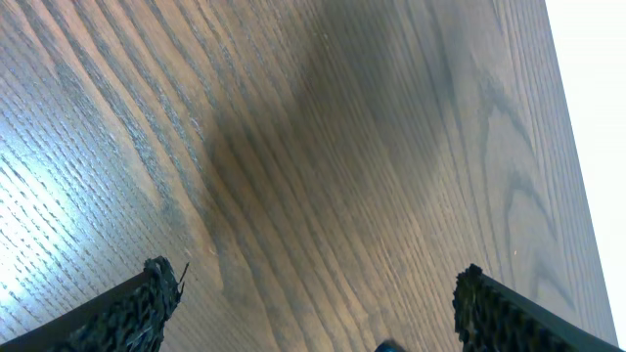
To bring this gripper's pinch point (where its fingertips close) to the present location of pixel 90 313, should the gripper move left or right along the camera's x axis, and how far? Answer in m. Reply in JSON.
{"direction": "left", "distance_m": 0.048}

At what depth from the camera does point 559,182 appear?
32.6 centimetres

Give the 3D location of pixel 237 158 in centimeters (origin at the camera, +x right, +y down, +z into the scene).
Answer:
(-4.5, -1.0, 18.3)

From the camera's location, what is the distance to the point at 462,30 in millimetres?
243

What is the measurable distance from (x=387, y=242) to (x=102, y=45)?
0.21 metres

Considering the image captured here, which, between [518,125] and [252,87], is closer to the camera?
[252,87]

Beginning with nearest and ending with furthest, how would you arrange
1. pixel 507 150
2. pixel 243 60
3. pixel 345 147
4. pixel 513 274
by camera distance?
1. pixel 243 60
2. pixel 345 147
3. pixel 507 150
4. pixel 513 274

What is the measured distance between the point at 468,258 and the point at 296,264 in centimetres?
16.4

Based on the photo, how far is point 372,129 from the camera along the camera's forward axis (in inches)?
8.64

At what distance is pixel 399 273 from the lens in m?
0.25

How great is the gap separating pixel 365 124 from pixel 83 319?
0.18m

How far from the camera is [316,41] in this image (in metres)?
0.19

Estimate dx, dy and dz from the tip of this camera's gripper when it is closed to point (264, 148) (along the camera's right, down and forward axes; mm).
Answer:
(-29, -51, 94)

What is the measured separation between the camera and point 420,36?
0.23 m

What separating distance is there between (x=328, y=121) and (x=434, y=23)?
11.4 centimetres

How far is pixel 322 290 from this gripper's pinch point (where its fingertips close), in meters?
0.13

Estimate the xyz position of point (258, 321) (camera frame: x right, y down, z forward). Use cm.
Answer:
(-3.6, 9.2, 20.1)

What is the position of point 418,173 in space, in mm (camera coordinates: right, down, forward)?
(78, -2, 242)

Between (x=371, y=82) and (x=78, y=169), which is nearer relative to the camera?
(x=78, y=169)

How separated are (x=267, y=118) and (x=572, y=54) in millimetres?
287

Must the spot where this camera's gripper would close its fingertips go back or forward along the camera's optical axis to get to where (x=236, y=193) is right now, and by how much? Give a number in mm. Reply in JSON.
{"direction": "forward", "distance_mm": 90}

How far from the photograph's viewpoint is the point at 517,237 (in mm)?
306

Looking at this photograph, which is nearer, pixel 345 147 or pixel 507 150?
pixel 345 147

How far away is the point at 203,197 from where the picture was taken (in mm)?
177

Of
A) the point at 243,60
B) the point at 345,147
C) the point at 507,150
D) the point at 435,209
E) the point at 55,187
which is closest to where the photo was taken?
the point at 55,187

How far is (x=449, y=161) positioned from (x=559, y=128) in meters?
0.15

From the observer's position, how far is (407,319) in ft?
0.84
